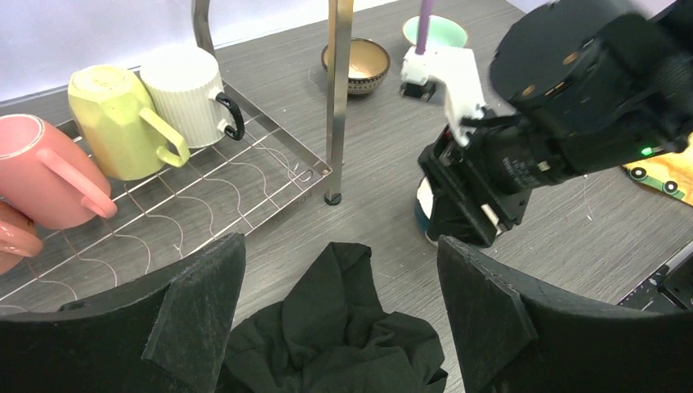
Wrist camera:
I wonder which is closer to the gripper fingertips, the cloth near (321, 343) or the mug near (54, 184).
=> the cloth
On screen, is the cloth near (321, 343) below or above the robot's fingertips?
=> below
